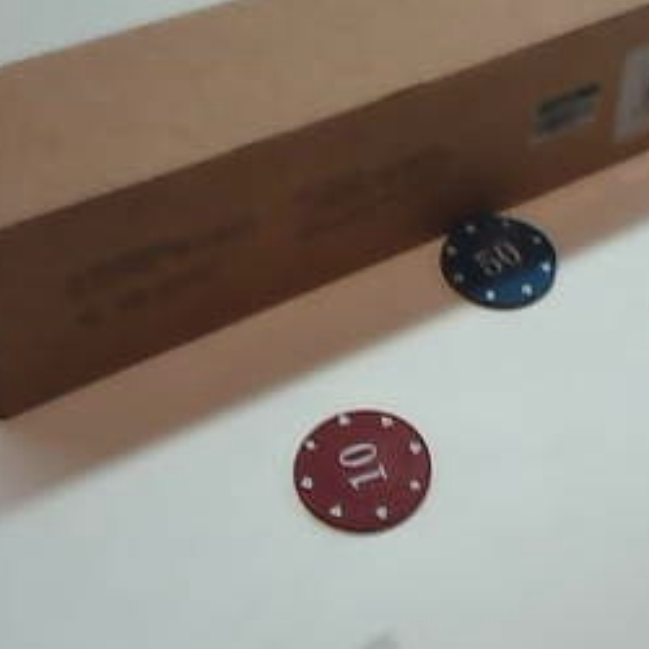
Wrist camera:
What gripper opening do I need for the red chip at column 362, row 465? ~3.8 centimeters
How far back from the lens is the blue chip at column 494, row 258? ~39.0 centimeters
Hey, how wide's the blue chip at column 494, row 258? ~3.7 centimeters
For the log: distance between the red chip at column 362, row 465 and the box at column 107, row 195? ~10.1 centimeters
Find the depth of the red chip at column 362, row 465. ~33.2 centimeters
